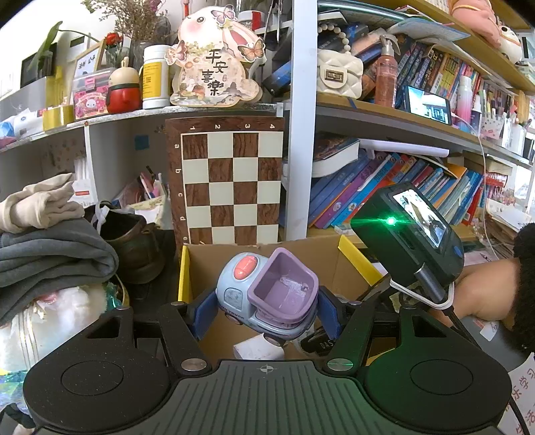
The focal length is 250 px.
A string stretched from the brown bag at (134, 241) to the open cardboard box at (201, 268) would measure 10.4 cm.
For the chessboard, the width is 14.3 cm.
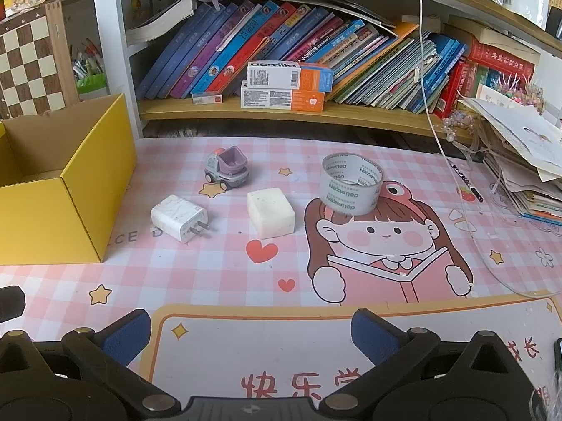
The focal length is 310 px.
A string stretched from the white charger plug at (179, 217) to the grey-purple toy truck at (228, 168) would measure 10.0 cm.
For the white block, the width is 5.0 cm.
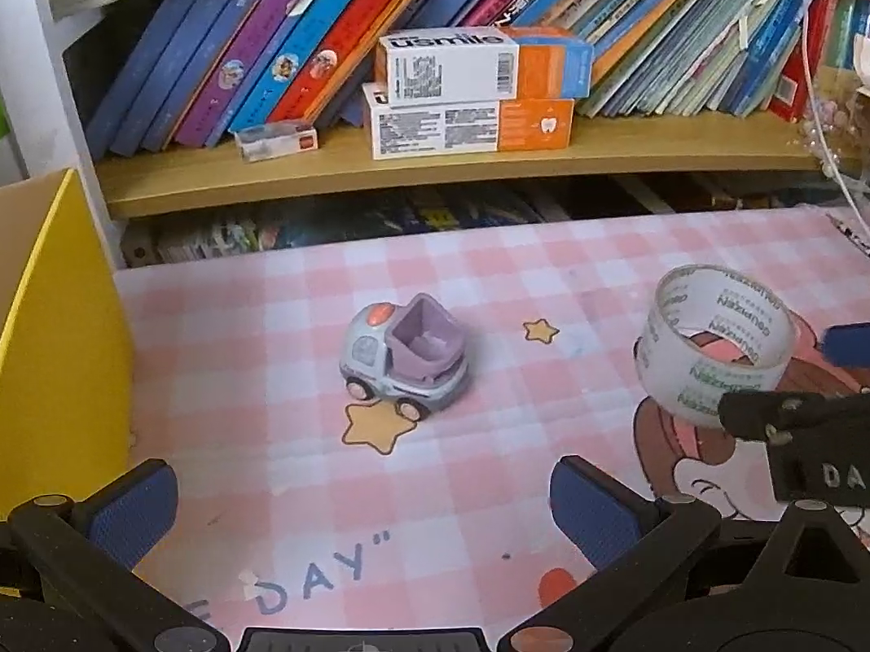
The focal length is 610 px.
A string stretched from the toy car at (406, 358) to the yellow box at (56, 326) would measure 15.1 cm.
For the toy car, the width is 6.2 cm.
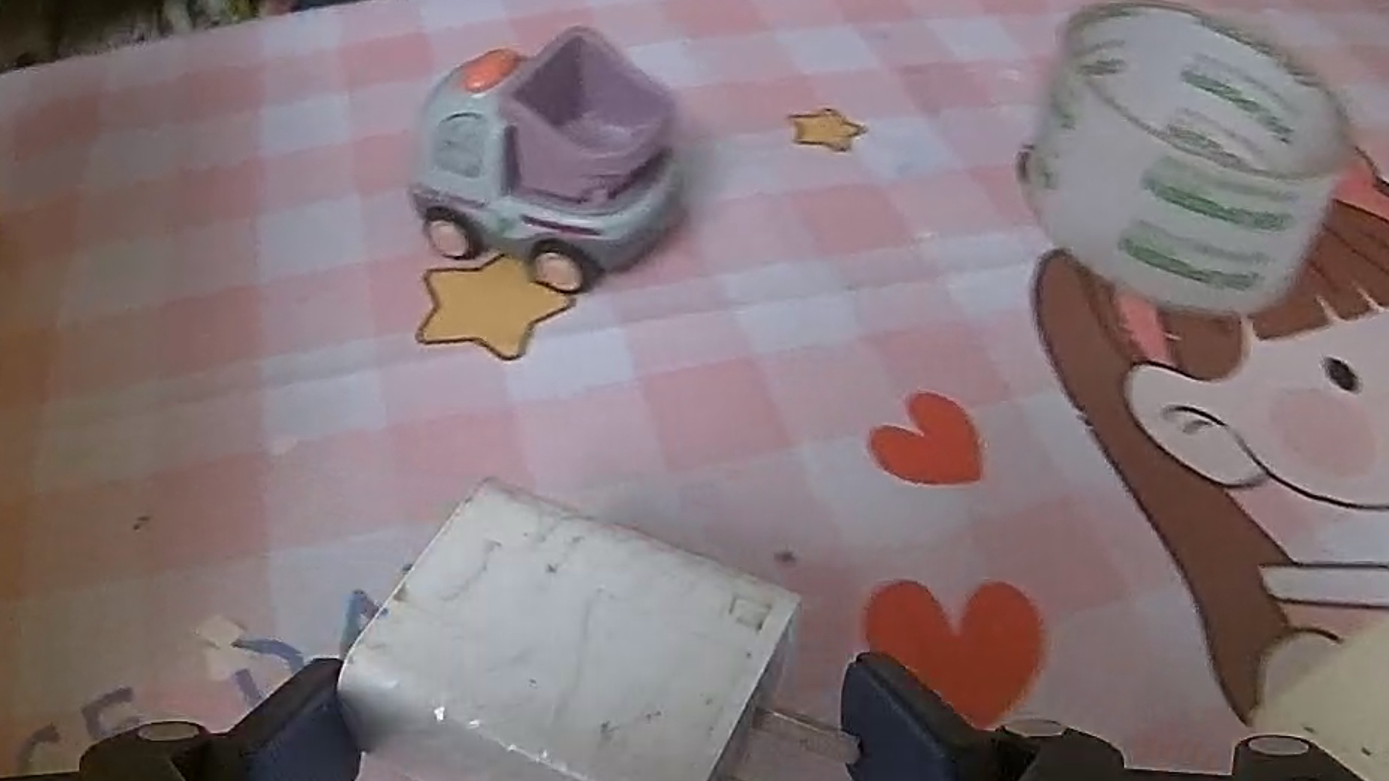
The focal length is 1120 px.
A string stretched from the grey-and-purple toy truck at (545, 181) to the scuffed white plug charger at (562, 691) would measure 13.6 cm.
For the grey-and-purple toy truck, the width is 5.9 cm.
